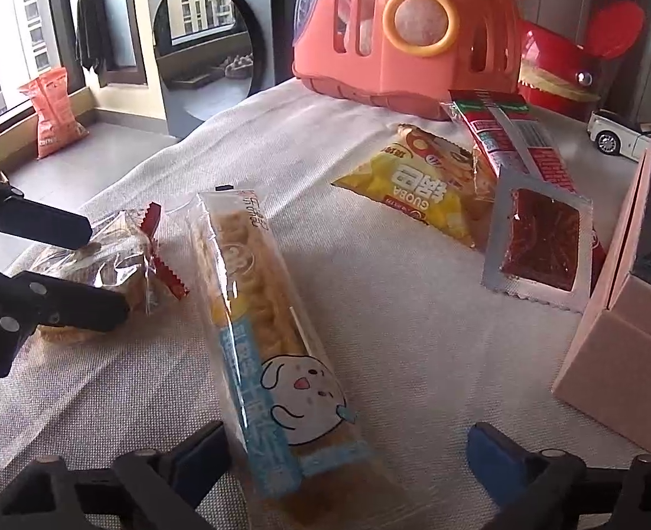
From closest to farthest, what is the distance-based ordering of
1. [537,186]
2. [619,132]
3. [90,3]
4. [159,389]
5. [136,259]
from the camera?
[159,389] → [136,259] → [537,186] → [619,132] → [90,3]

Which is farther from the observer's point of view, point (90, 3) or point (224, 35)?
point (90, 3)

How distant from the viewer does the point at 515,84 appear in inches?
13.66

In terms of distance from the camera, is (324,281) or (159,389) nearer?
(159,389)

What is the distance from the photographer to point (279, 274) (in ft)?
0.59

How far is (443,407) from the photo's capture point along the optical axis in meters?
0.16

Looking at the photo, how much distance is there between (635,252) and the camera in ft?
0.41

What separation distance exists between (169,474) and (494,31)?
36.4 centimetres

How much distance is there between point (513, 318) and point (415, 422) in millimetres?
76

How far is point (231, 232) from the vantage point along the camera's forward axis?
0.649ft

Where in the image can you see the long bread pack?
(271,352)

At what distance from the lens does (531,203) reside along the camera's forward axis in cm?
21.7

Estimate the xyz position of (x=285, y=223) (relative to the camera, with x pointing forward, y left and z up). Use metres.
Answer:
(0.254, 0.023, 0.024)

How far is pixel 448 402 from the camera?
6.41 inches

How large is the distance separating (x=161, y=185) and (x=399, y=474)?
0.25 m

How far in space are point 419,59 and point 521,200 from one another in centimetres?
16.7

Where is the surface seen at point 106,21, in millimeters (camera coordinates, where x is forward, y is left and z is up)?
(1582, 978, 1121)

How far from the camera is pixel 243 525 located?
0.405 feet
